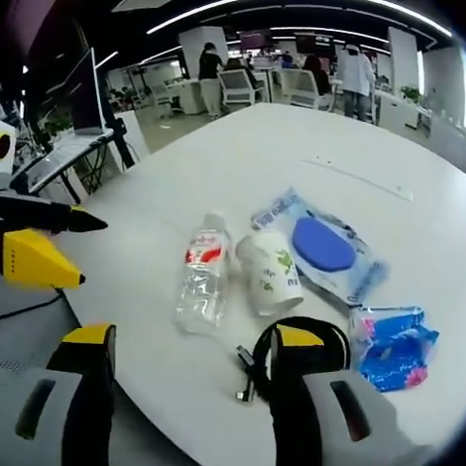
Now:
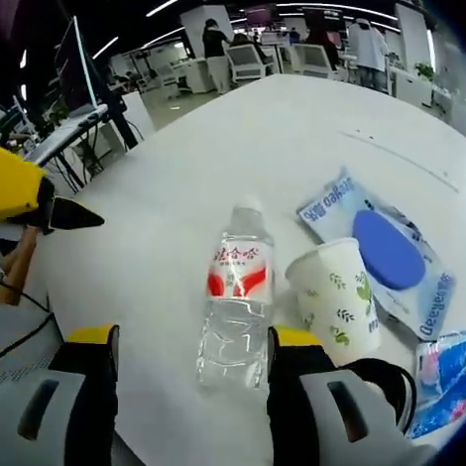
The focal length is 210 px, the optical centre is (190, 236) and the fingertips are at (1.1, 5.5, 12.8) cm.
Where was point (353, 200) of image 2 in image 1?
[297, 211]
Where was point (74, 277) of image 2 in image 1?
[83, 264]
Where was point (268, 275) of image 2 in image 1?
[223, 252]
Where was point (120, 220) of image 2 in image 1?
[121, 223]
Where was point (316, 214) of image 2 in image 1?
[266, 221]
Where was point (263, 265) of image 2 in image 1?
[219, 246]
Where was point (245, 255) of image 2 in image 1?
[208, 240]
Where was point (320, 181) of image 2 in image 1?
[271, 197]
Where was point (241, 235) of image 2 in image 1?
[207, 229]
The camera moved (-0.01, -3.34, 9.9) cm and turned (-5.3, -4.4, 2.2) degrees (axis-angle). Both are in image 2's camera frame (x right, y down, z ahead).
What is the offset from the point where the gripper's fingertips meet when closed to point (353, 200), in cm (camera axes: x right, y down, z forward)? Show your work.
In image 1: (297, 211)
Lens distortion: too large to triangulate
Depth ~ 19.2 cm
Right of the camera ~ 19.5 cm
Down from the camera ~ -4.2 cm
From the fingertips = (right, down, depth) - fingertips = (19.5, -4.2, 19.2) - (1.1, 5.5, 12.8) = (18.4, -9.7, 6.4) cm
Would the fingertips close on that exact spot? no
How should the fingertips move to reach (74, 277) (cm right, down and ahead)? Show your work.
In image 1: (83, 264)
Lens distortion: large, but it mostly cancels out here
Corrected for the turn = (83, 264) rotated by (5.3, 4.4, -2.2) degrees = (104, 247)
Parallax in x = 104 - 74 = 30 px
Pixels from centre = 104 - 190 = -86 px
Depth = (focal length * move right - pixels from centre * move ahead) / parallax = (210 * (-0.01) - (-86) * 9.9) / 30 = (-2.1 - (-851.4)) / 30 = 849.3 / 30 = 28.3 cm
Right of the camera ~ -17.8 cm
Down from the camera ~ 6.3 cm
From the fingertips = (right, down, depth) - fingertips = (-17.8, 6.3, 28.3) - (1.1, 5.5, 12.8) = (-18.9, 0.8, 15.5) cm
Would the fingertips close on that exact spot? no
